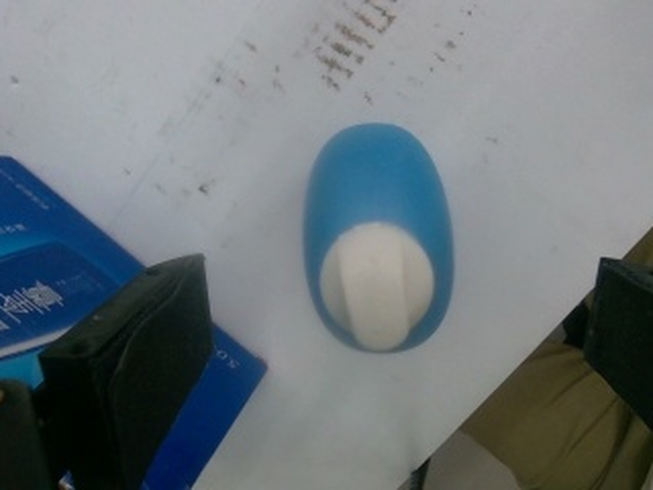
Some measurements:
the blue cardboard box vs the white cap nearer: white cap
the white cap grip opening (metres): 0.032
